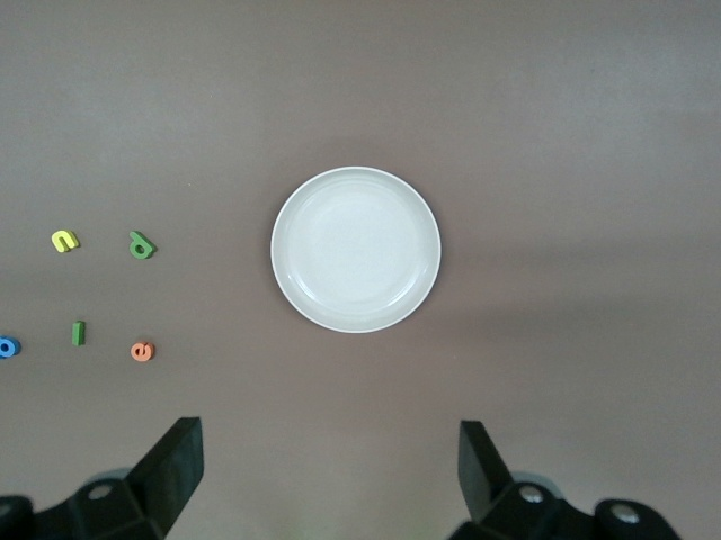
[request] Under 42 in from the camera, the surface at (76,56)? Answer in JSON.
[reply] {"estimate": true}
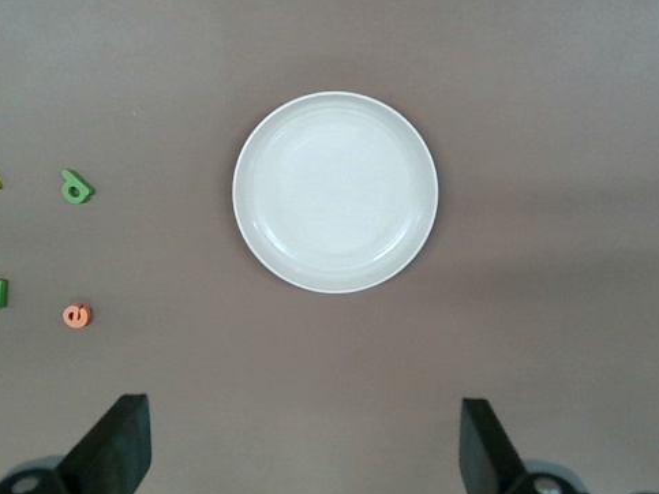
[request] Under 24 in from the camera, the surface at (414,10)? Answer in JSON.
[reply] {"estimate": true}
